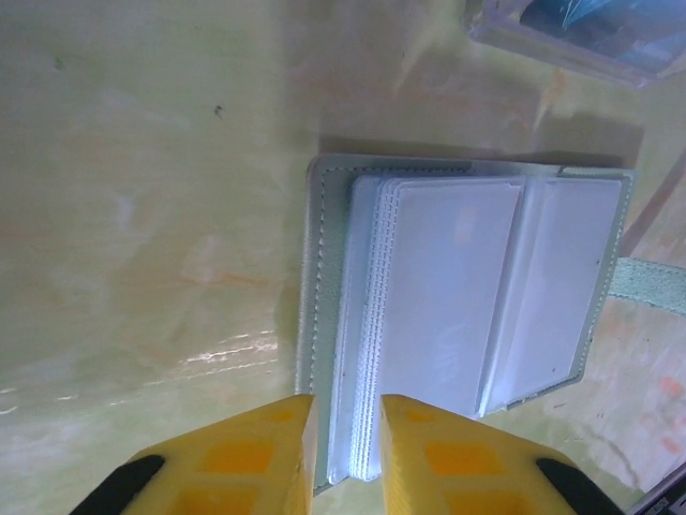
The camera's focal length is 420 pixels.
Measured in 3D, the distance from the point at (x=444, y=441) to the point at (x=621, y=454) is 0.32 meters.
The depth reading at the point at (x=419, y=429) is 0.07 meters.
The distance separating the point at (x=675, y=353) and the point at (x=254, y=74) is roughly 0.35 meters.
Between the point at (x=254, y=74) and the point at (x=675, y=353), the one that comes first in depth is the point at (x=254, y=74).
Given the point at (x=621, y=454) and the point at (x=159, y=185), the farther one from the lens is the point at (x=621, y=454).
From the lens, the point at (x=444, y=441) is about 0.07 meters away.
